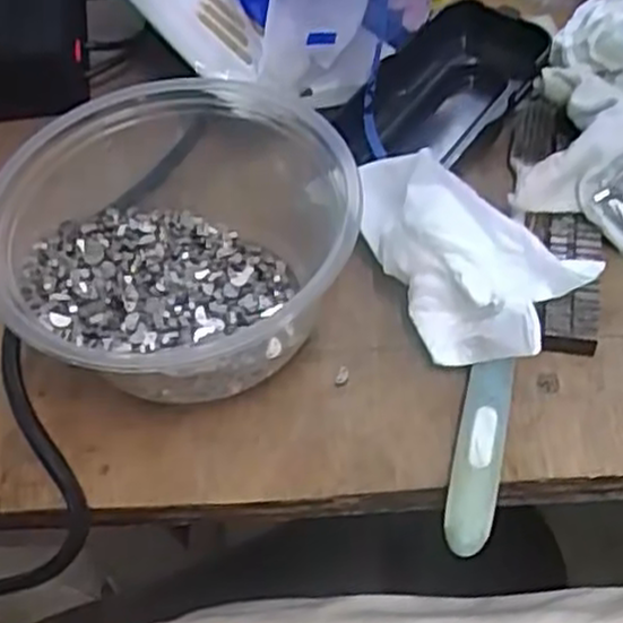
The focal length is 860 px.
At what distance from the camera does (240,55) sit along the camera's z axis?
319 mm

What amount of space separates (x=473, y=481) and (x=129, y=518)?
0.110 m

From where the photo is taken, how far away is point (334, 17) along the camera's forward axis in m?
0.320

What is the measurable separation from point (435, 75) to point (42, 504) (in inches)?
8.81

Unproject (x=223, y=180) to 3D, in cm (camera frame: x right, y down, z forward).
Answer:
(-3.5, -5.2, 34.8)

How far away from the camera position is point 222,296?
0.288 m

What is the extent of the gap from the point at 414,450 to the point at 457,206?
7.9cm

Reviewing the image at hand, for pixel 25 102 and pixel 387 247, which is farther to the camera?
pixel 25 102

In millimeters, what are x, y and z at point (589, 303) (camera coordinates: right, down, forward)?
(93, -3, 284)

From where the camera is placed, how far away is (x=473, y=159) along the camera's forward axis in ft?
1.110

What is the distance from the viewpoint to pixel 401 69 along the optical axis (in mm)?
347

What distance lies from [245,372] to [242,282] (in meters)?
0.043

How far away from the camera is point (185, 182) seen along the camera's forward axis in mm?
348

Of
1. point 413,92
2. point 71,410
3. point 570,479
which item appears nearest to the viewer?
point 570,479

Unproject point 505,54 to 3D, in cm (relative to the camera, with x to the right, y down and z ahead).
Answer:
(8.3, -10.9, 36.6)

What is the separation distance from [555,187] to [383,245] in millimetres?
67

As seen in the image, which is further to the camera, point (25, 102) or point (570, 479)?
point (25, 102)

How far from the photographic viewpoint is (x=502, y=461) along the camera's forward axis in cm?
26.2

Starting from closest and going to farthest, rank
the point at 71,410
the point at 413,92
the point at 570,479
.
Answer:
the point at 570,479 → the point at 71,410 → the point at 413,92

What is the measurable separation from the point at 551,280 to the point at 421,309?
4.4cm

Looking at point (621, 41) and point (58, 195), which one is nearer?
point (621, 41)

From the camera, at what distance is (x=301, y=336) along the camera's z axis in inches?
10.95

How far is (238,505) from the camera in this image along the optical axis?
26.8cm
